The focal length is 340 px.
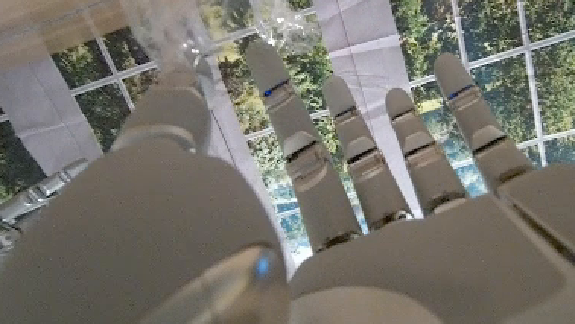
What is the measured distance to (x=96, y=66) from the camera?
2.620 ft

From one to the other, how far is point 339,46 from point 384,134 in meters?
0.20

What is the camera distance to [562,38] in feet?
1.95

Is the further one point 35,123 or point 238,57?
point 35,123

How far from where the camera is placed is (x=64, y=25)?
0.54 metres

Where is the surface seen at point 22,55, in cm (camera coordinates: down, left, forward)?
(-18.0, 46.5, 69.6)

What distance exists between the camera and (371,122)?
732 millimetres

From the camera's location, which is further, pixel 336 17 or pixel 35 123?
pixel 35 123

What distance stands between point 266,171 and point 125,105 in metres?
0.34

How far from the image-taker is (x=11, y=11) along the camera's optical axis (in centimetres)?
39.7

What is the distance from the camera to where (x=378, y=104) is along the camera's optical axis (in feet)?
2.36

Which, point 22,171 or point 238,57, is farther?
point 22,171

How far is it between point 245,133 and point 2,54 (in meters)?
0.41

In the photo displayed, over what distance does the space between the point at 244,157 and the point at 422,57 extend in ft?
1.48

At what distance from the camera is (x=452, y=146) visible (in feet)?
2.35

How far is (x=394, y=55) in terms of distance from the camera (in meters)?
0.68

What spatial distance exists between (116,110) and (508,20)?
2.840ft

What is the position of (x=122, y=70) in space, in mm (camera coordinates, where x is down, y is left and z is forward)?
(-183, 342, 791)

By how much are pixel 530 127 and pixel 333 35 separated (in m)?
0.47

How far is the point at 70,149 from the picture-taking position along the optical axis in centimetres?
88.2

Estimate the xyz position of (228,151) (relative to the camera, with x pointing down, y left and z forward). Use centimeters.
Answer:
(-2.5, 12.5, 81.2)
